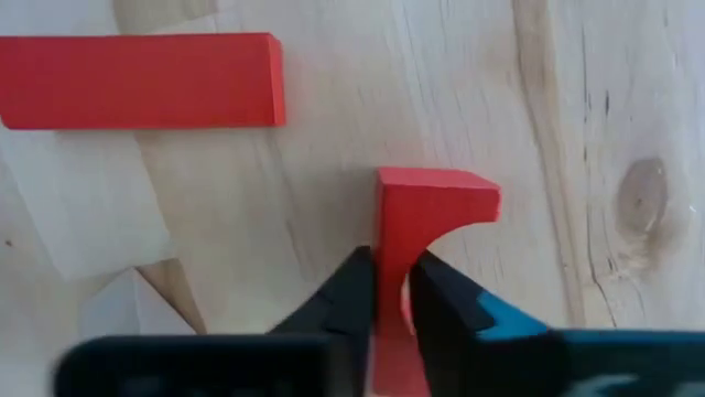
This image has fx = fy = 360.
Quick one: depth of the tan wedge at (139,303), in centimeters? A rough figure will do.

12

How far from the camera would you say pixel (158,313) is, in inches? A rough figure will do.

5

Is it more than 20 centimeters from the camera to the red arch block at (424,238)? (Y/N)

N.

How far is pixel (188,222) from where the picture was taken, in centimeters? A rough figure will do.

12

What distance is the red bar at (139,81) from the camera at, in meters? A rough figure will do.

0.09

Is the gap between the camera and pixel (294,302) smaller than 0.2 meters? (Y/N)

Y.

